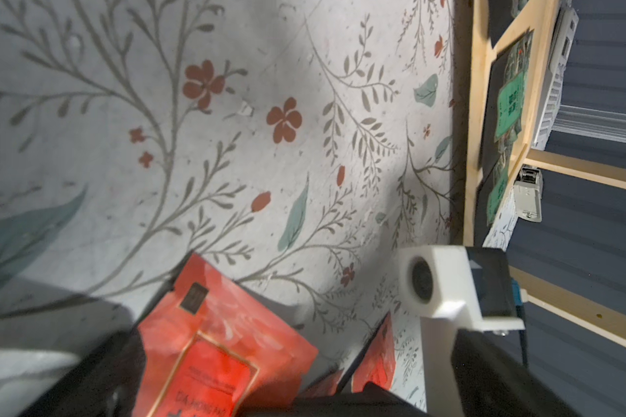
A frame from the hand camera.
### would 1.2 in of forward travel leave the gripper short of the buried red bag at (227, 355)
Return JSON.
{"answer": false}

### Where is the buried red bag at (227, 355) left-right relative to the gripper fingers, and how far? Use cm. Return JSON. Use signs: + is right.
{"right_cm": -2.5}

